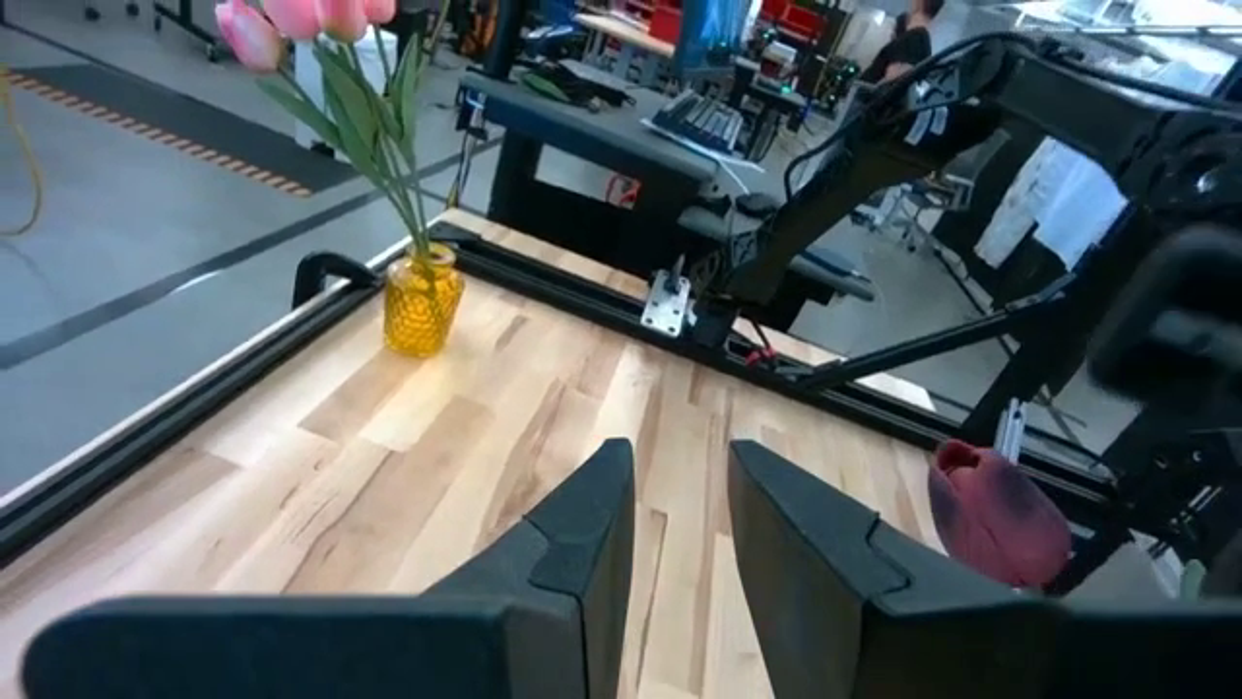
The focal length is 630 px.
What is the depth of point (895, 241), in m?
5.548
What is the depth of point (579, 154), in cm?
108.6
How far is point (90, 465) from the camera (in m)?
0.390
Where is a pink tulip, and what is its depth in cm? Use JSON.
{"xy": [253, 37], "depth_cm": 42.9}
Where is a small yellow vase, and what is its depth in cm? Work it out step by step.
Location: (424, 284)
Opposite edges: (424, 261), (424, 356)
Size in pixels = 356 - 261 = 95 px
Real size ~ 9.3 cm
Depth = focal length * real size / size in pixels = 630 * 9.3 / 95 = 61.7 cm
